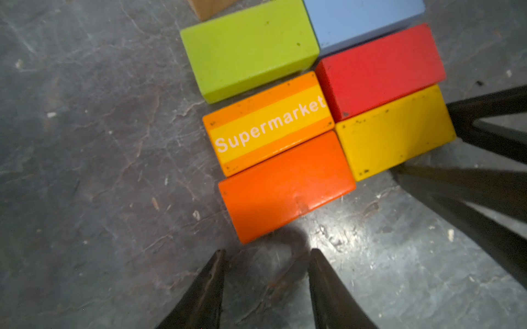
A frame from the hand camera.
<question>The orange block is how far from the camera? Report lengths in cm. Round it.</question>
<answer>9 cm</answer>
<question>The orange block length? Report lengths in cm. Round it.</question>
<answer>6 cm</answer>
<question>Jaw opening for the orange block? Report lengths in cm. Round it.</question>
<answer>3 cm</answer>
